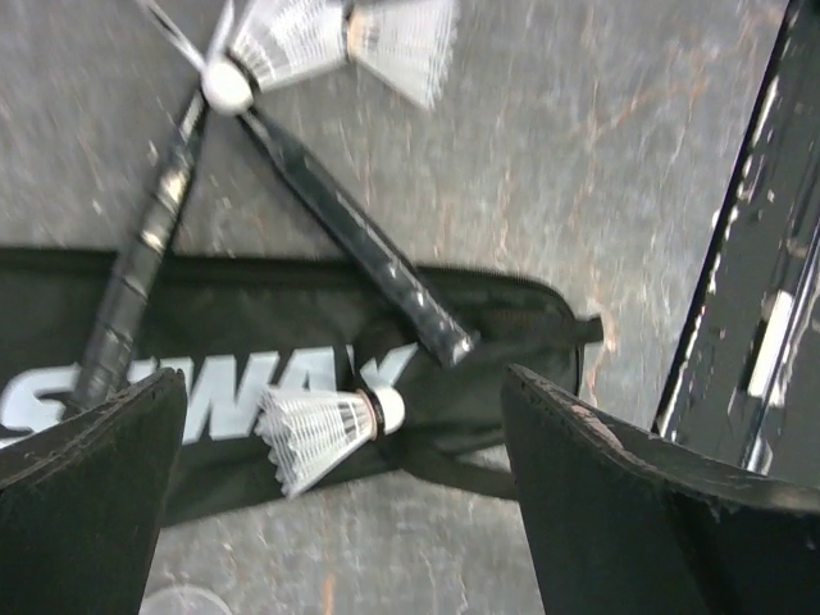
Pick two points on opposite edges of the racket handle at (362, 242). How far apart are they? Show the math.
Real span ≈ 18.3 cm
Endpoints: (244, 114), (465, 355)
Span in the image = sqrt((465 - 244)^2 + (355 - 114)^2) = 327 px
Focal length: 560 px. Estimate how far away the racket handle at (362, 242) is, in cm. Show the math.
Distance = focal length * real span / span in the image = 560 * 18.3 / 327 = 31.3 cm
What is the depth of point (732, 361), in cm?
35.7
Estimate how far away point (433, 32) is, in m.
0.319
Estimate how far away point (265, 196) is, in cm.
33.6
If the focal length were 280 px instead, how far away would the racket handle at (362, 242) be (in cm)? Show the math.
Distance = focal length * real span / span in the image = 280 * 18.3 / 327 = 15.7 cm
